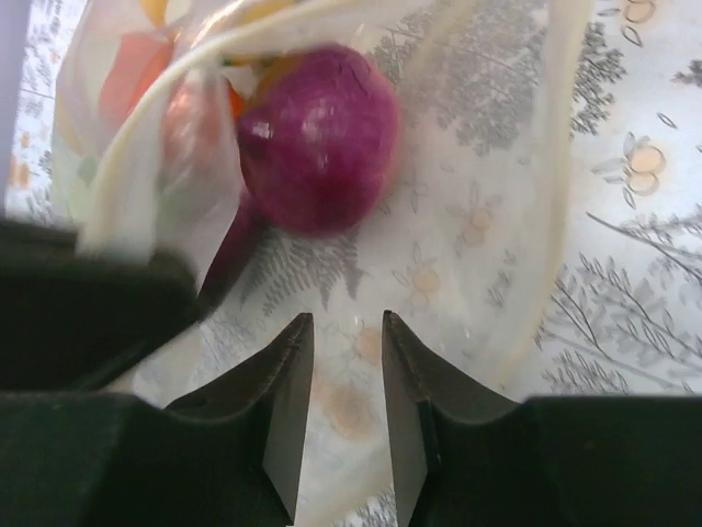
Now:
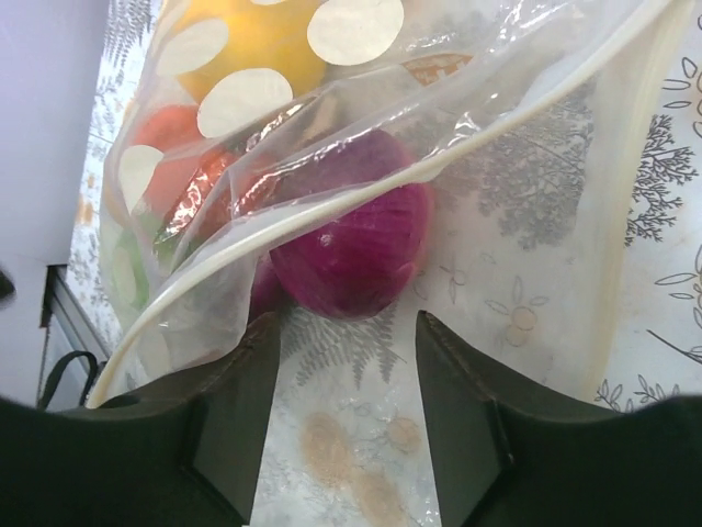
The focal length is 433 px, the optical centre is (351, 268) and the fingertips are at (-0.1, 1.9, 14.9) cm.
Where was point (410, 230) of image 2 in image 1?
[380, 137]
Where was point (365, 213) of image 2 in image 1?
[337, 119]
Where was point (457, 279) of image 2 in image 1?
[419, 191]
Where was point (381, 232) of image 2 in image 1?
[352, 138]
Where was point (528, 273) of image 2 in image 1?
[483, 177]
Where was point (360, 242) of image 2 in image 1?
[330, 144]
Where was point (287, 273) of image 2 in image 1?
[261, 191]
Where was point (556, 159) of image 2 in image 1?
[506, 70]
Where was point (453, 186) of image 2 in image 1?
[413, 104]
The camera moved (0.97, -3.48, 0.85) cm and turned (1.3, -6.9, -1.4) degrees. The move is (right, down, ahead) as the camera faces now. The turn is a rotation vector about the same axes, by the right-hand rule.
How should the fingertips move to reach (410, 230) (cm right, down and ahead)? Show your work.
In image 1: (380, 137)
Lens distortion: small
Corrected for the turn = (380, 137) rotated by (-1.3, 6.9, 1.4) degrees = (436, 147)
Shift in y = 147 - 230 = -83 px
Pixels from centre = 147 - 268 = -121 px
Depth = (focal length * move down - pixels from centre * move ahead) / shift = (433 * (-3.48) - (-121) * 0.85) / (-83) = (-1506.84 - (-102.85)) / (-83) = -1403.99 / (-83) = 16.9 cm
Right of the camera = (x - centre x) * depth / focal length = (410 - 351) * 16.9 / 433 = 2.3 cm
Down from the camera = (y - centre y) * depth / focal length = (230 - 268) * 16.9 / 433 = -1.5 cm
Offset = (right, down, depth) - fingertips = (2.3, -1.5, 16.9) - (-0.1, 1.9, 14.9) = (2.4, -3.4, 2.0) cm
Between the fingers? no
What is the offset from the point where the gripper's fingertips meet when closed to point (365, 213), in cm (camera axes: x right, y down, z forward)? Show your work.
In image 1: (337, 119)
Lens distortion: small
Corrected for the turn = (337, 119) rotated by (-1.3, 6.9, 1.4) degrees = (393, 130)
Shift in y = 130 - 213 = -83 px
Pixels from centre = 130 - 268 = -138 px
Depth = (focal length * move down - pixels from centre * move ahead) / shift = (433 * (-3.48) - (-138) * 0.85) / (-83) = (-1506.84 - (-117.3)) / (-83) = -1389.54 / (-83) = 16.7 cm
Right of the camera = (x - centre x) * depth / focal length = (365 - 351) * 16.7 / 433 = 0.5 cm
Down from the camera = (y - centre y) * depth / focal length = (213 - 268) * 16.7 / 433 = -2.1 cm
Offset = (right, down, depth) - fingertips = (0.5, -2.1, 16.7) - (-0.1, 1.9, 14.9) = (0.6, -4.0, 1.8) cm
Between the fingers? no
